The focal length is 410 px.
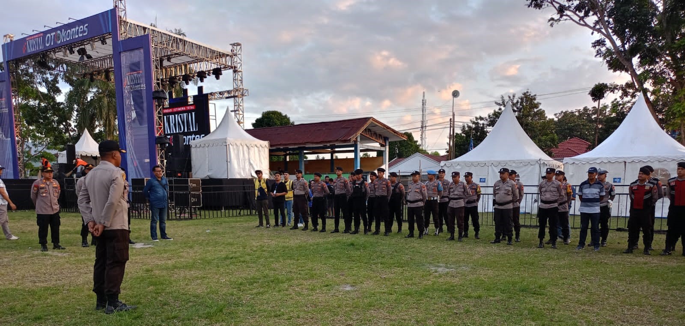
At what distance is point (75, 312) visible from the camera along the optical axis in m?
4.37

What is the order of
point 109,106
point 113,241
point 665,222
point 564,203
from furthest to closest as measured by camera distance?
point 109,106 > point 665,222 > point 564,203 > point 113,241

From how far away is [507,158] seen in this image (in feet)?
53.9

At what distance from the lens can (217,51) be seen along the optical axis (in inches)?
960

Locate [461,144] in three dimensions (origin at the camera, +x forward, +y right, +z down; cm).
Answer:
(3700, 1084, -172)

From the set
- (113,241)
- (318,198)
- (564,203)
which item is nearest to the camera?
(113,241)

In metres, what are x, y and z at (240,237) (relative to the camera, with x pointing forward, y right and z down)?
(9.90, -2.48, 1.81)

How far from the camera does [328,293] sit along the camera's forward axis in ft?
16.5

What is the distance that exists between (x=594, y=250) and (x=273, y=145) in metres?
19.7

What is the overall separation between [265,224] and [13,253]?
619 cm

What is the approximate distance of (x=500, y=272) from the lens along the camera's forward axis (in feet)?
20.0

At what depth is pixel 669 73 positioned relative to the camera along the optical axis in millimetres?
18328

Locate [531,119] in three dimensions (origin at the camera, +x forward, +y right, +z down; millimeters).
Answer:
(30062, 14049, -3238)

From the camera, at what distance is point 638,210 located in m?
7.79

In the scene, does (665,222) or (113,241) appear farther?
(665,222)

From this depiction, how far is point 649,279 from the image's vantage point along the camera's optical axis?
5641 mm

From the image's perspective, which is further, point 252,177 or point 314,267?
point 252,177

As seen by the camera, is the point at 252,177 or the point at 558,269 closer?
the point at 558,269

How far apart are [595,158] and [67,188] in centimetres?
2090

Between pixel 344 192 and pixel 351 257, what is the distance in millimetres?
3905

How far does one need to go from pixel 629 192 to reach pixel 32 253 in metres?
11.7

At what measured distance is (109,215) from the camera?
4.20 m

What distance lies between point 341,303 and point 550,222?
5834 millimetres
